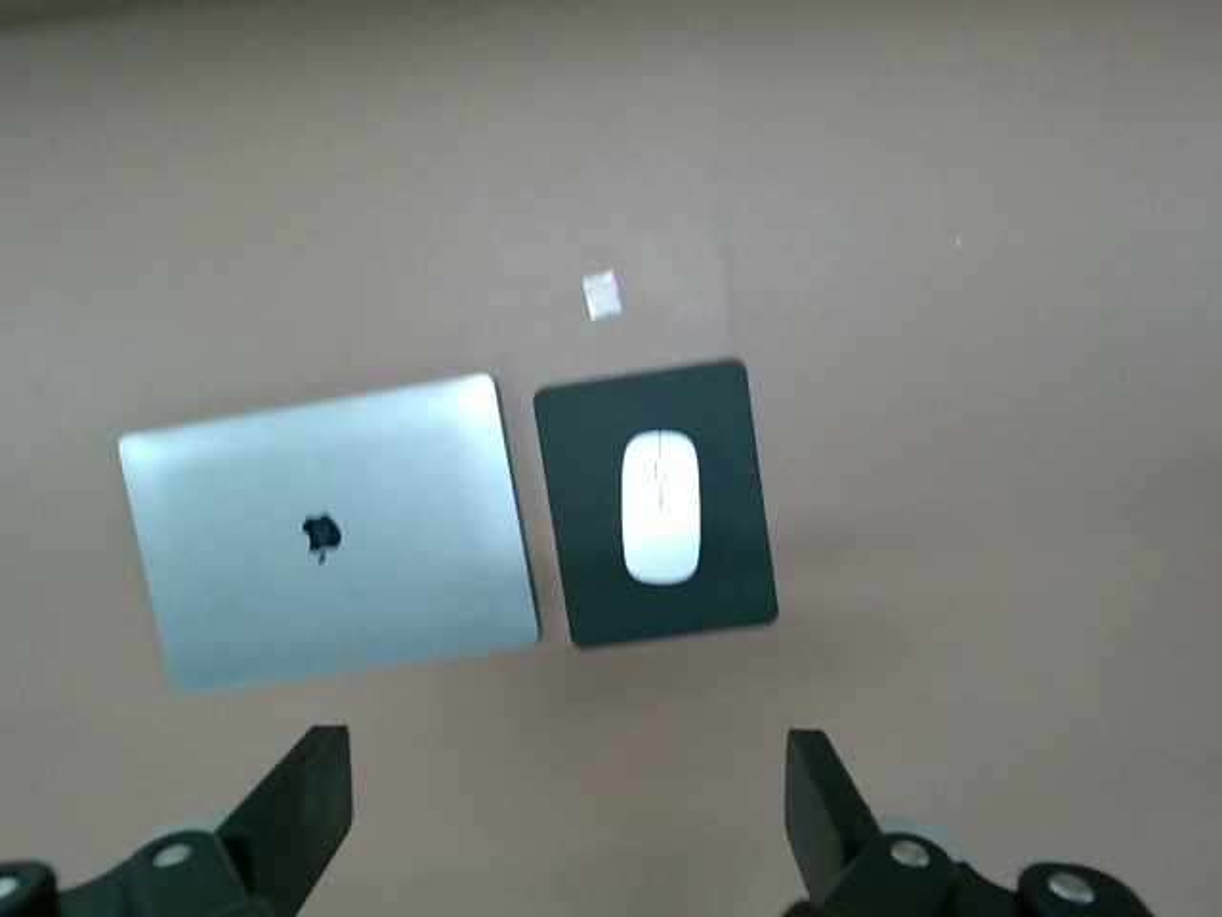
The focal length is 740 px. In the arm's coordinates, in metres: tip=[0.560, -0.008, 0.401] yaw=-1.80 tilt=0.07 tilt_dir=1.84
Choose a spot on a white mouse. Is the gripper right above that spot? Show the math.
White mouse: at (659, 486)
Spot straight below the gripper: (635, 486)
Gap right in the image ≈ 0.018 m
Gap up in the image ≈ 0.001 m
Image right, in the arm's axes = (cos(yaw), sin(yaw)) = (cos(-1.80), sin(-1.80)) = (-0.227, -0.974)
Image up, in the arm's axes = (-sin(yaw), cos(yaw)) = (0.974, -0.227)
Move = gap right × image right + gap up × image up = 0.018 × (-0.227, -0.974) + 0.001 × (0.974, -0.227) = (-0.003, -0.018) m
New position = tip + move = (0.560, -0.008) + (-0.003, -0.018) = (0.557, -0.026) m
Length of the move = √((-0.003)² + (-0.018)²) = 0.018 m
Lined up (within 0.02 m)? 0.018 < 0.02, so yes
